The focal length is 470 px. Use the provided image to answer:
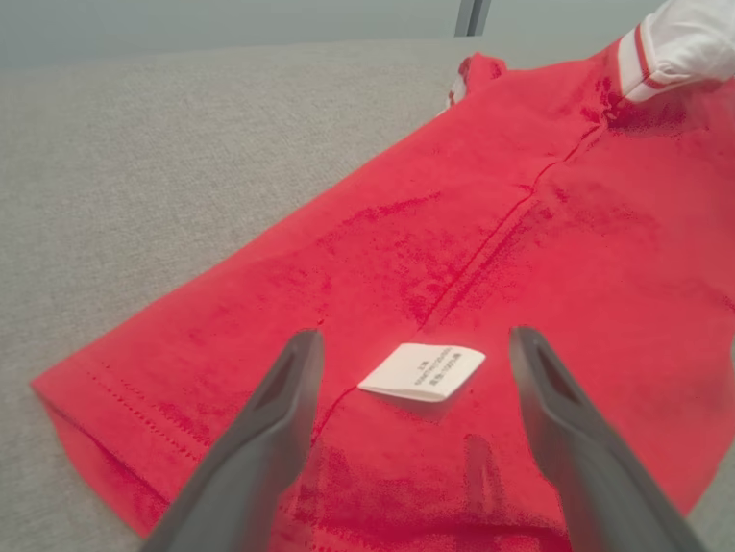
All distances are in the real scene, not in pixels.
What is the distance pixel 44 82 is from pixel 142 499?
0.29 metres

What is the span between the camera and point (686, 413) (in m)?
0.14

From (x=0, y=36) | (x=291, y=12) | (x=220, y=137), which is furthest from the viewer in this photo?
(x=291, y=12)

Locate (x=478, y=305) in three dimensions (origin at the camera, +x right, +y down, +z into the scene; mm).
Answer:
(40, 11, 170)

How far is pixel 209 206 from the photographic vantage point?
0.23m

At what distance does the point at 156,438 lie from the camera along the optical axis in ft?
0.48

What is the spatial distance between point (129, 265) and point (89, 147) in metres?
0.10

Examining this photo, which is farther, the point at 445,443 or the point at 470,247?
the point at 470,247

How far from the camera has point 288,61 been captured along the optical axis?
1.216 feet

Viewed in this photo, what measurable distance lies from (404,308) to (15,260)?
0.16 m

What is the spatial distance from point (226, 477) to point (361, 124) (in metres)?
0.26

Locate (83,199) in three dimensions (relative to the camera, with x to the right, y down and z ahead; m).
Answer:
(-0.129, -0.035, 0.226)

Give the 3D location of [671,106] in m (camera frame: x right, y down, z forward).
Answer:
(0.163, -0.092, 0.235)

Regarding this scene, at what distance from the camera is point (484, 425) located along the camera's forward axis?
0.14 m

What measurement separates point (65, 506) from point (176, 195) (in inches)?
5.46

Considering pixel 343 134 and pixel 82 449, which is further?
pixel 343 134

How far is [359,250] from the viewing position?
180 mm

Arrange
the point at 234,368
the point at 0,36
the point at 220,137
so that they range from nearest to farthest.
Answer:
1. the point at 234,368
2. the point at 220,137
3. the point at 0,36

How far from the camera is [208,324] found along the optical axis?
166 millimetres

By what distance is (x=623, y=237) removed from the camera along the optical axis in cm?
19.3

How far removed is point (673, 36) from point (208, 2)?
553 millimetres

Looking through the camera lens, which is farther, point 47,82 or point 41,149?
point 47,82

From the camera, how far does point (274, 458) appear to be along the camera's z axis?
7.6 centimetres
